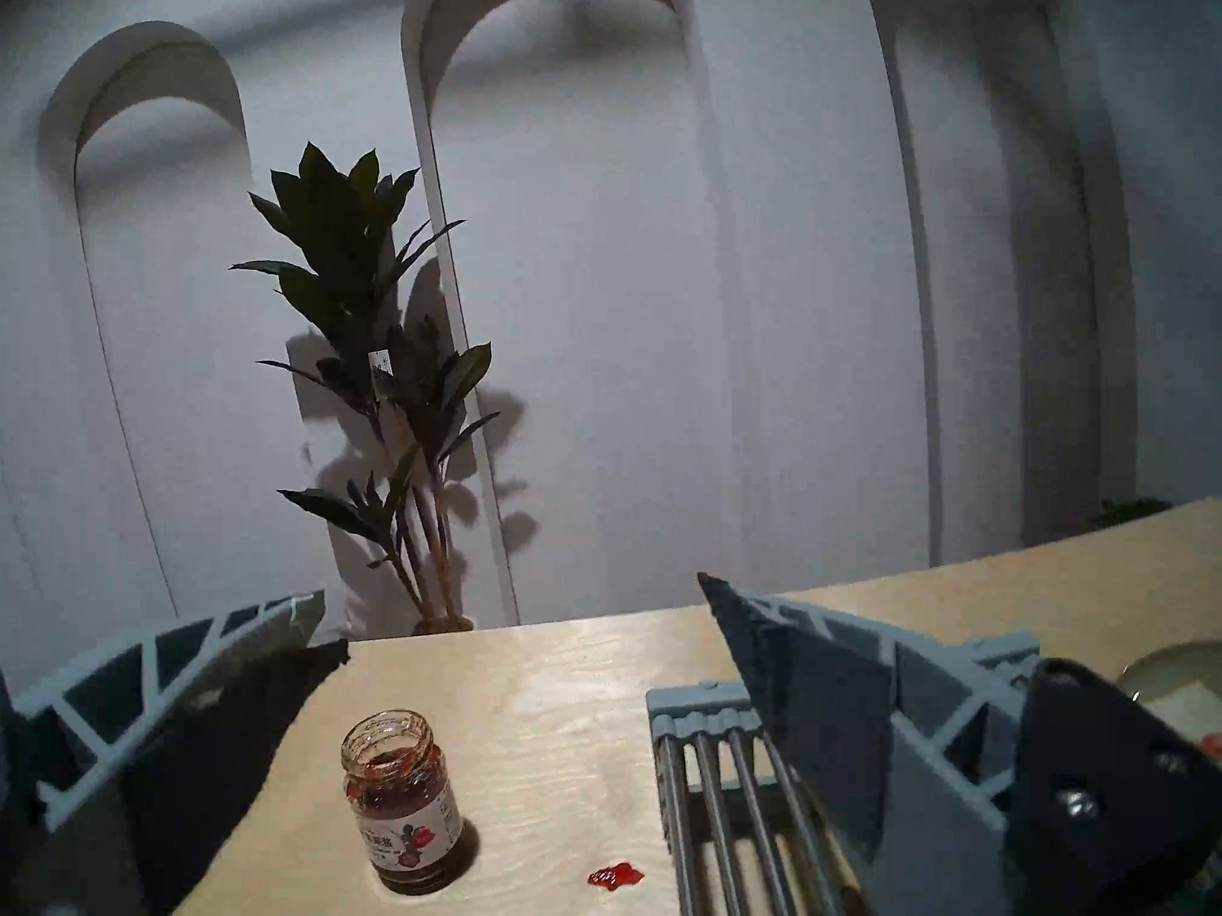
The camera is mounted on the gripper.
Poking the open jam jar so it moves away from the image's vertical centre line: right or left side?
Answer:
right
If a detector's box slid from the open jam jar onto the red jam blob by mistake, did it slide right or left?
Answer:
right
